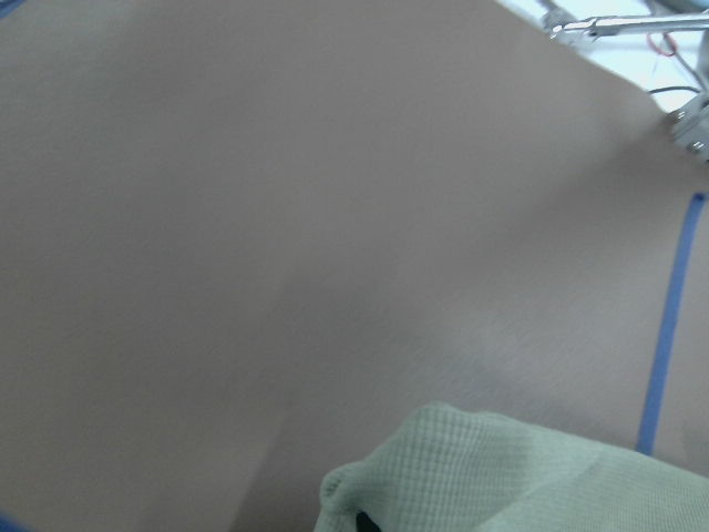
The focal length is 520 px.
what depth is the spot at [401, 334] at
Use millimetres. 251mm
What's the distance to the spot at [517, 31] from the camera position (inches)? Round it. 15in
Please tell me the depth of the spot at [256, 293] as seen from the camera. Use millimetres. 237mm
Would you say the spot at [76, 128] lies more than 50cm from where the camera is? No
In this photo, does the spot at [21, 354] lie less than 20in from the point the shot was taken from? Yes
